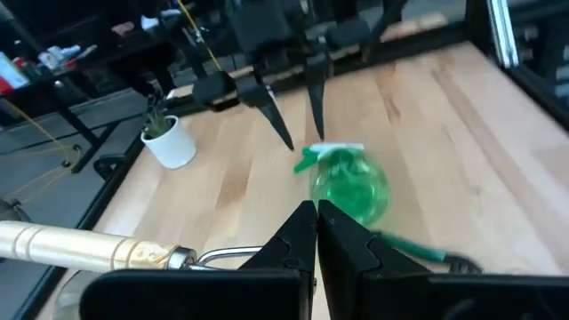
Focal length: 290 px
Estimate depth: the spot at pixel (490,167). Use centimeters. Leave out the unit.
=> 34.7
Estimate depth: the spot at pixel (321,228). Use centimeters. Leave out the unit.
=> 8.7
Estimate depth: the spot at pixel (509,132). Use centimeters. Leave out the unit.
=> 37.4
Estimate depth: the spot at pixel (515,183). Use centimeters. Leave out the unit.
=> 32.3
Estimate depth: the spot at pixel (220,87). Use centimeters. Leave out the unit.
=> 29.6
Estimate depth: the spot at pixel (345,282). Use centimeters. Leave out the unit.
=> 6.9
